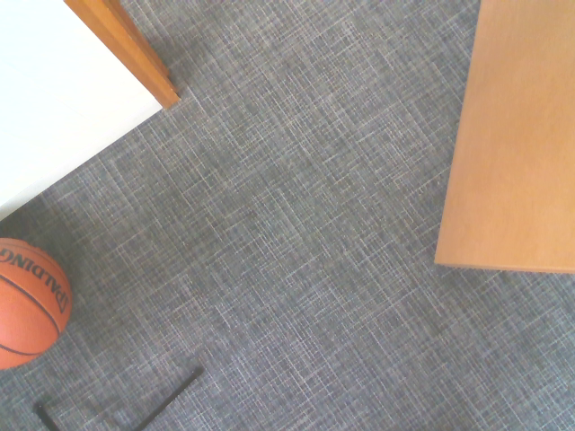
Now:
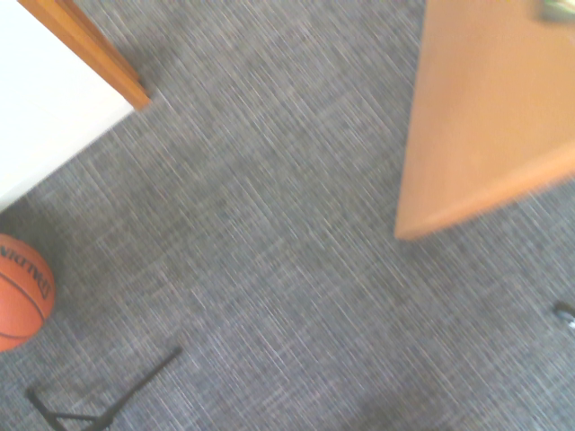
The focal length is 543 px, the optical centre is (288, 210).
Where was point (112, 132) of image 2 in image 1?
[138, 131]
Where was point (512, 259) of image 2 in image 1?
[557, 293]
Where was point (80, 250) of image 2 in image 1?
[98, 257]
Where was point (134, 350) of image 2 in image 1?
[152, 368]
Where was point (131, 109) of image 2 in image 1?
[160, 108]
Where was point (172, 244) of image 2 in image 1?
[198, 256]
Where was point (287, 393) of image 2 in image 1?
[312, 422]
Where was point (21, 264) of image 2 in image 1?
[38, 276]
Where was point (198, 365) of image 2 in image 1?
[219, 387]
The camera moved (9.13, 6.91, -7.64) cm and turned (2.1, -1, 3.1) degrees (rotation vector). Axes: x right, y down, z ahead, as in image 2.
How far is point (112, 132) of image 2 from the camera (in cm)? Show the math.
Same point in image 1: (138, 131)
Lens distortion: small
With the camera's turn undone = (138, 131) rotated by (-2.1, 1, -3.1) degrees = (145, 159)
Parallax in x = 145 - 112 = 33 px
Pixels from centre = 145 - 288 = -143 px
Depth = (focal length × move right - pixels from centre × move ahead) / parallax = (543 × 9.13 - (-143) × (-7.64)) / 33 = (4957.59 - 1092.52) / 33 = 3865.07 / 33 = 117.1 cm
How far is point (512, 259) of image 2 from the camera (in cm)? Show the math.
Same point in image 1: (557, 293)
Lens distortion: small
With the camera's turn undone = (557, 293) rotated by (-2.1, 1, -3.1) degrees = (575, 299)
Parallax in x = 575 - 512 = 63 px
Pixels from centre = 575 - 288 = 287 px
Depth = (focal length × move right - pixels from centre × move ahead) / parallax = (543 × 9.13 - 287 × (-7.64)) / 63 = (4957.59 - (-2192.68)) / 63 = 7150.27 / 63 = 113.5 cm
